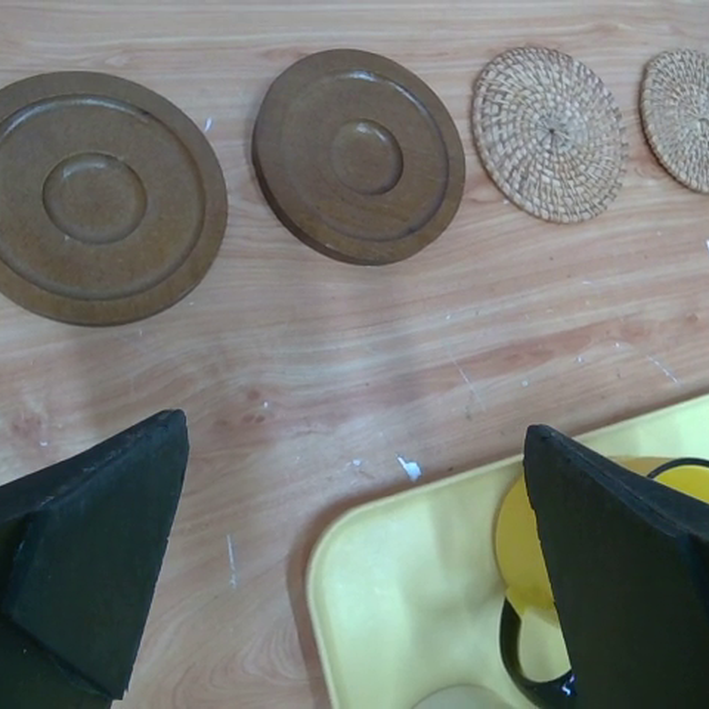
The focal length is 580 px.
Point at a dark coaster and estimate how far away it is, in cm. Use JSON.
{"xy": [86, 188], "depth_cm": 24.3}
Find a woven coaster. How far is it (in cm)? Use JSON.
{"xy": [545, 117], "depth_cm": 33.0}
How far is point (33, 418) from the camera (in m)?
0.231
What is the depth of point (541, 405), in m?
0.312
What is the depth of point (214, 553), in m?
0.248
